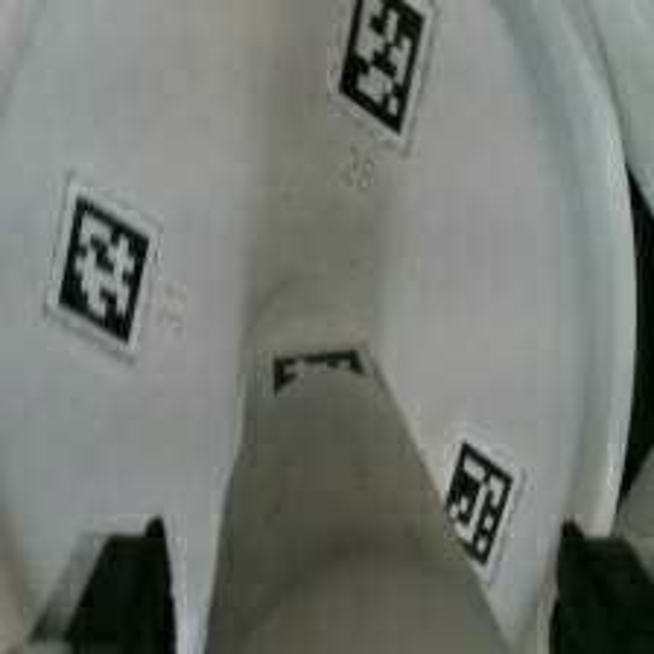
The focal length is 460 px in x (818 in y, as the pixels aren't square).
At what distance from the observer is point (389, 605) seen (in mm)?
51

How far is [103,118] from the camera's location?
0.126 metres

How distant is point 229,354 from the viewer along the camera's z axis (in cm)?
14.0

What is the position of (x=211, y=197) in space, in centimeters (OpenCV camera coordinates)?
(-3.4, -2.0, 13.3)

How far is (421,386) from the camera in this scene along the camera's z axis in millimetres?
149

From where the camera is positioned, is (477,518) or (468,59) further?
(477,518)

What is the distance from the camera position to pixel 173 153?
0.130m

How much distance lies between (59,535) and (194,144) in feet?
0.259

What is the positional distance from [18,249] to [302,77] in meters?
0.083

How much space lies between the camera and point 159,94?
0.417 feet

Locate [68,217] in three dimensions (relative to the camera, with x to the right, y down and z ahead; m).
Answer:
(-0.073, -0.016, 0.128)

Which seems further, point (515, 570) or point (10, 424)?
point (515, 570)

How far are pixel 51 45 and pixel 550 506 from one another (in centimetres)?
17.3

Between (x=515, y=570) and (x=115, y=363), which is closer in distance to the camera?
(x=115, y=363)

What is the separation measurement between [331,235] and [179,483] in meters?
0.064

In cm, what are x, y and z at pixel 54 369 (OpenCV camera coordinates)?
(-8.0, 0.8, 13.4)

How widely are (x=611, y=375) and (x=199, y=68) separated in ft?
0.441

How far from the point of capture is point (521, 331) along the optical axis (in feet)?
0.495

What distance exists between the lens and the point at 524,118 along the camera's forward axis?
0.461 feet

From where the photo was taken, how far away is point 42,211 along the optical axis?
12.7cm
